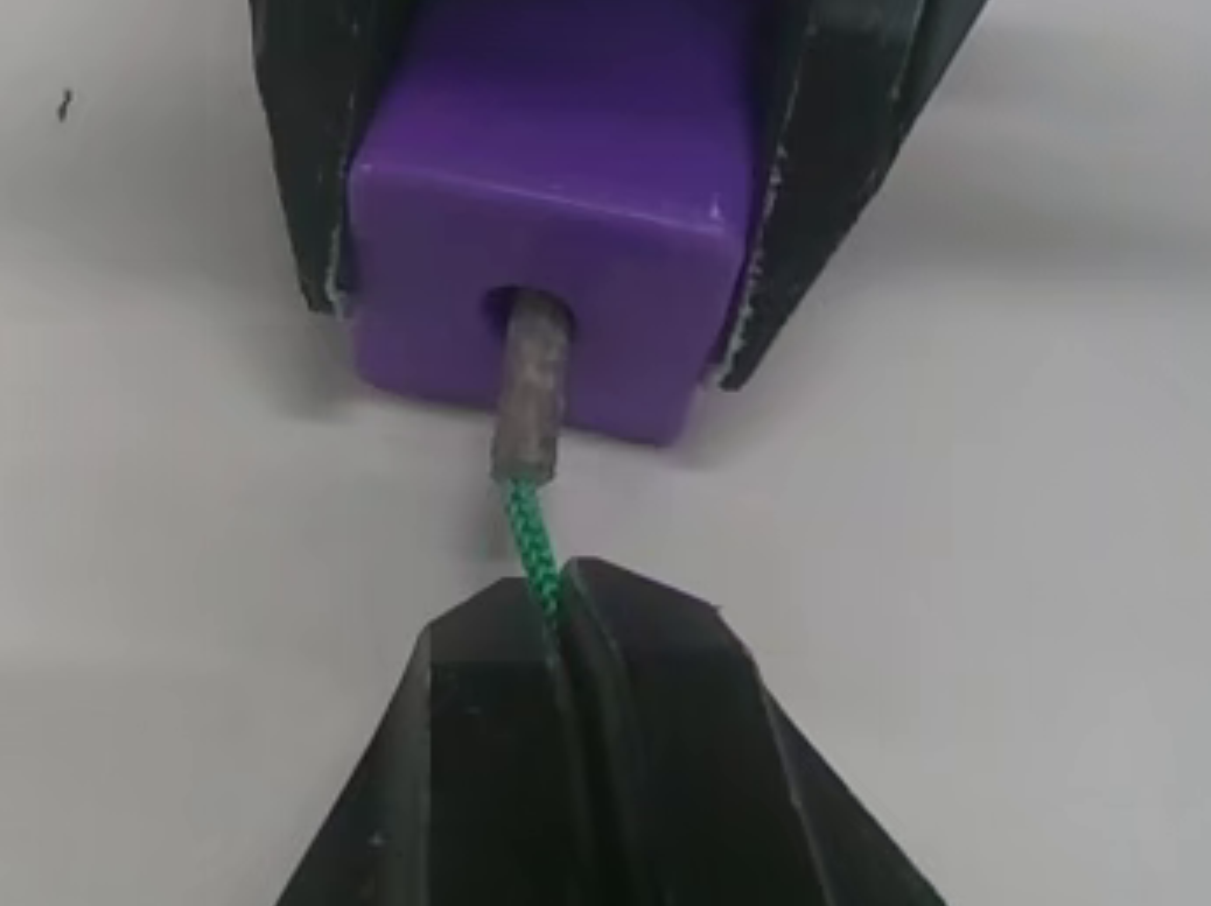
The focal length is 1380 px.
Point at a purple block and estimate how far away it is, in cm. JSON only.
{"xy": [558, 145], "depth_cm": 9.9}
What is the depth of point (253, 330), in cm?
12.3
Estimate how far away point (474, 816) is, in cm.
6.6
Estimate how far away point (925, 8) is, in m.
0.092
